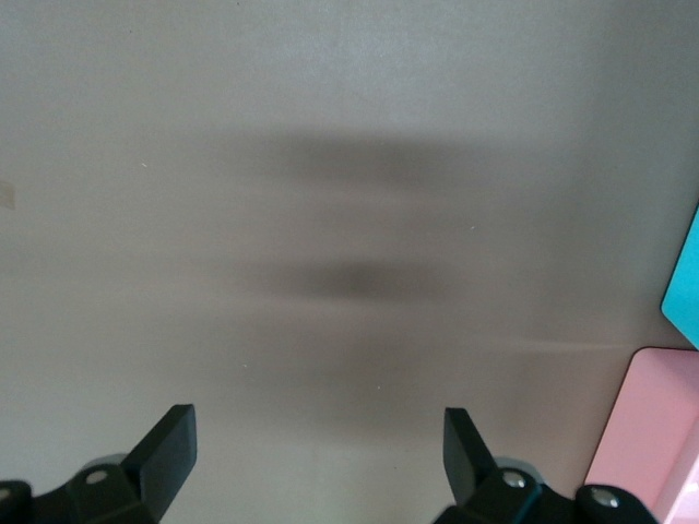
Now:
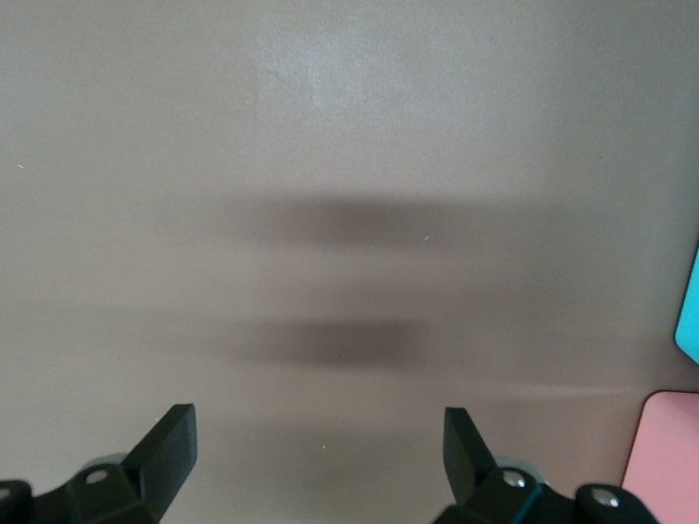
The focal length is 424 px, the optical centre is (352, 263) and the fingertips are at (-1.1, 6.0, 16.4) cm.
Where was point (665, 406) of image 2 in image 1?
[650, 362]
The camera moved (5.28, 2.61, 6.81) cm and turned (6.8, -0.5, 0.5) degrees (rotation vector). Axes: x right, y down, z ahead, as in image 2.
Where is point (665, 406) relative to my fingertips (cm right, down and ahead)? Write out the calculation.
Match in image 1: (650, 362)
Lens distortion: small
Without the rotation = (650, 362) rotated by (-6.8, 0.5, -0.5) degrees = (667, 415)
Disparity in y = 415 - 406 = 9 px, too small to triangulate
Depth by eye ~ 27.4 cm
Right of the camera ~ 20.5 cm
Down from the camera ~ 9.4 cm
From the fingertips = (right, down, depth) - fingertips = (20.5, 9.4, 27.4) - (-1.1, 6.0, 16.4) = (21.6, 3.4, 11.0) cm
Is that point where the fingertips would close? no
